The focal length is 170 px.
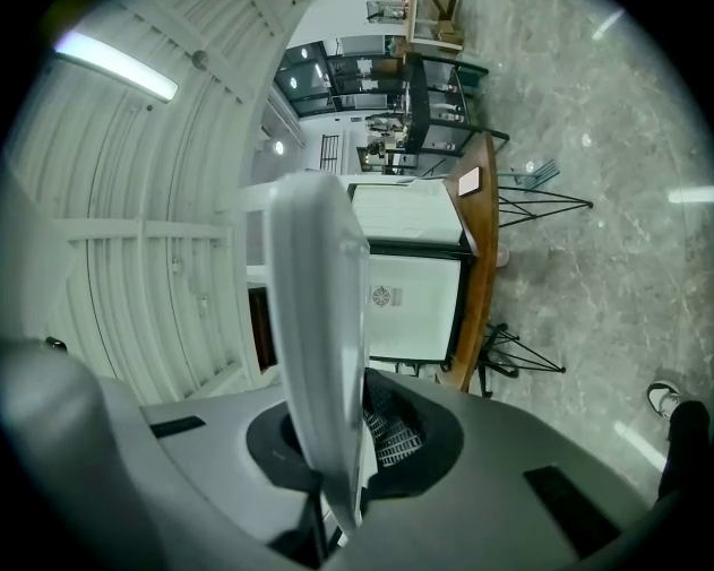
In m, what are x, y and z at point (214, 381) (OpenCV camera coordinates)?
(-1.614, 1.096, 1.453)

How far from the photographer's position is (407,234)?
19.76 inches

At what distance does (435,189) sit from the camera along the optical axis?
1.965ft

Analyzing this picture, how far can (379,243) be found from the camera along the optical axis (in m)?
0.506

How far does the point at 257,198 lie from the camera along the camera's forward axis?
4.925 ft

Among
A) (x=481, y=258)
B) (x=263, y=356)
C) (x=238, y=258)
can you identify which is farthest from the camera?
(x=263, y=356)

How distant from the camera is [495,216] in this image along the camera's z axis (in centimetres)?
40.0

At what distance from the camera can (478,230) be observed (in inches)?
18.85

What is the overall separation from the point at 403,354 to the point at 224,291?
2.014 metres

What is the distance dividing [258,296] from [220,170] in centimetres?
168.1

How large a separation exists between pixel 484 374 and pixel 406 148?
7.163 ft

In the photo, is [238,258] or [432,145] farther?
[238,258]

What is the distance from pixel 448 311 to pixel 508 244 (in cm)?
113.3

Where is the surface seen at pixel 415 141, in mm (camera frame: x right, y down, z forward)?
(526, -1283, 1212)

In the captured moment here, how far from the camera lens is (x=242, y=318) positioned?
1.822 m

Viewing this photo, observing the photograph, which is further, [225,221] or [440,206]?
[225,221]

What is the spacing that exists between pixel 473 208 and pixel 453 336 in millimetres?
462

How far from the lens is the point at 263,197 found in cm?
149.1

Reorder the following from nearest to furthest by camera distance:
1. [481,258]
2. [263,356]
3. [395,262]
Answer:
[481,258], [395,262], [263,356]

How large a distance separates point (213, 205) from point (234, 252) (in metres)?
0.626

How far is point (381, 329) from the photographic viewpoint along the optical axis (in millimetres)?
810

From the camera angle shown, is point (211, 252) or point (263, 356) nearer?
point (211, 252)

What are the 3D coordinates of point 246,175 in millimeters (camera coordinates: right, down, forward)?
(-1290, -1275, 1575)
